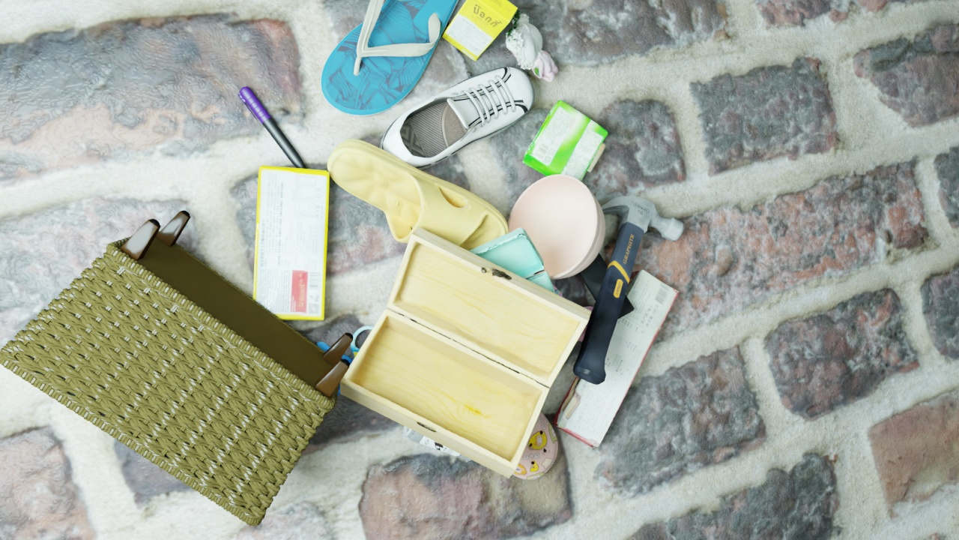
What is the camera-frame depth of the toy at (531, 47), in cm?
101.5
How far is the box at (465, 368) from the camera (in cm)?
89.9
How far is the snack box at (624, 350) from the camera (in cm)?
105.0
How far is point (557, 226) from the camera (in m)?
0.952
